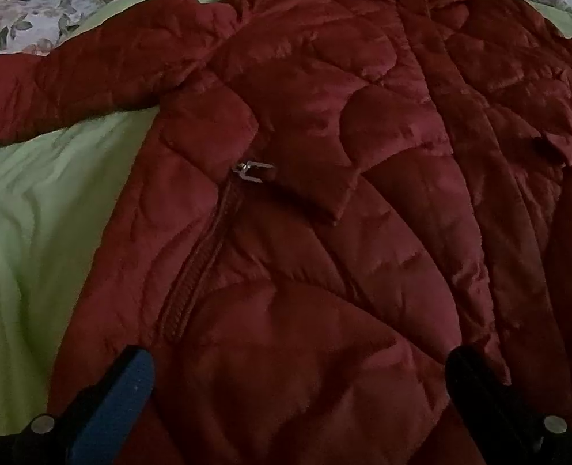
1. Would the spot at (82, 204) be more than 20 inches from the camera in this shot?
No
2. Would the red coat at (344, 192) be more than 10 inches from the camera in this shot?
No
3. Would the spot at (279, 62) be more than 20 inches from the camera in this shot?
No
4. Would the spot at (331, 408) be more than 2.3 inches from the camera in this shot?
Yes
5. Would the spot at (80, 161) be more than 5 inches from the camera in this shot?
Yes
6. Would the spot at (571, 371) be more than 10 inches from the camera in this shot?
No
